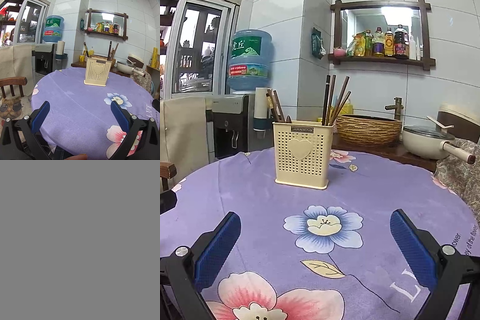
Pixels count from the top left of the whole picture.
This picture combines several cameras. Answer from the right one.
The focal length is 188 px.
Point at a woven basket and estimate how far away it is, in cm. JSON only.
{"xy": [368, 130], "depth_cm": 88.0}
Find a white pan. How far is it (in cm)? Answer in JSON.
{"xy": [429, 139], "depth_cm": 70.4}
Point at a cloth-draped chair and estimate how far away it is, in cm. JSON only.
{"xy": [472, 175], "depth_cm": 61.5}
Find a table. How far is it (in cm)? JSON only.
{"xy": [377, 196], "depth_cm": 41.1}
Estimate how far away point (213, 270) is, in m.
0.069
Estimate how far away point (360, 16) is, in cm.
109.5
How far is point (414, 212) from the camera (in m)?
0.333
